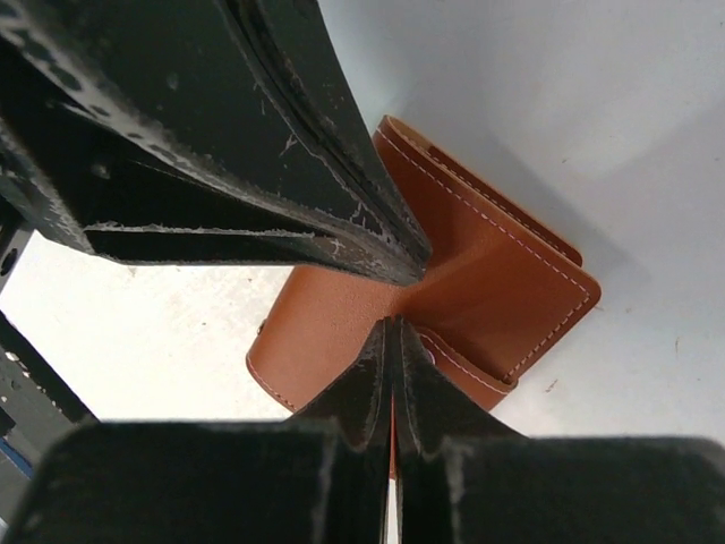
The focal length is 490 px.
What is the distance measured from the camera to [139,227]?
9.8 cm

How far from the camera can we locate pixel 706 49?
11.2 centimetres

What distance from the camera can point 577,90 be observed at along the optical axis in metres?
0.12

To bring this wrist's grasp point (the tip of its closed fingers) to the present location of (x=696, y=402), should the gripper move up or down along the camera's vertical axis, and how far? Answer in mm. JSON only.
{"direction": "down", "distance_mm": 25}

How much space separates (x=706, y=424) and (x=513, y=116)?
117mm

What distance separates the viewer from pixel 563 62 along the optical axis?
4.88 inches

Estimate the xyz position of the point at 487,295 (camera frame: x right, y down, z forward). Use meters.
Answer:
(0.036, 0.007, 0.136)

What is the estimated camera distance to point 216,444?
33mm

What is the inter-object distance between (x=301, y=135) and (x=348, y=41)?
71mm

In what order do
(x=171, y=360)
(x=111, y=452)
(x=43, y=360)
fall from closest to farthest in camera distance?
(x=111, y=452) → (x=171, y=360) → (x=43, y=360)

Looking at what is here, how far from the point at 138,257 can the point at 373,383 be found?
0.205 feet

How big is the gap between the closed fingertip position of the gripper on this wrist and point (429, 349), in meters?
0.01

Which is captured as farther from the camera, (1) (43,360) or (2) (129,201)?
(1) (43,360)

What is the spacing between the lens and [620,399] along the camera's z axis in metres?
0.16

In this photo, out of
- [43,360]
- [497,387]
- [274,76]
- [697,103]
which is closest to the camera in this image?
[274,76]

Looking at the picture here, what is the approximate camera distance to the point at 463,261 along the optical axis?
135mm

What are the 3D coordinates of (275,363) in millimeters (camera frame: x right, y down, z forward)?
(-30, 32, 177)

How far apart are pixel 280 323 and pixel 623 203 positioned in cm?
11.5

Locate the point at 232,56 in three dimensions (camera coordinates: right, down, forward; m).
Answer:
(-0.016, -0.028, 0.064)

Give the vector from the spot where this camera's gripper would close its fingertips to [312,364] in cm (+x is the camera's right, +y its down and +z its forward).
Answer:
(-2.7, 1.5, 2.1)

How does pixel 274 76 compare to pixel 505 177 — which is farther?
pixel 505 177

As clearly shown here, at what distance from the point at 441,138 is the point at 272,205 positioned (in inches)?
3.10

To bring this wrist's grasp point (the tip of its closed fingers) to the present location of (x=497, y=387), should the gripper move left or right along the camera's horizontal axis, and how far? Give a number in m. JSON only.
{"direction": "right", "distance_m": 0.031}

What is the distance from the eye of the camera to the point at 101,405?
25.0 centimetres

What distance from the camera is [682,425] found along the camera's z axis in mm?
153

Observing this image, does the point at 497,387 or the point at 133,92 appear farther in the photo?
the point at 497,387

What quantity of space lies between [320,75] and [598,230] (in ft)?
0.31
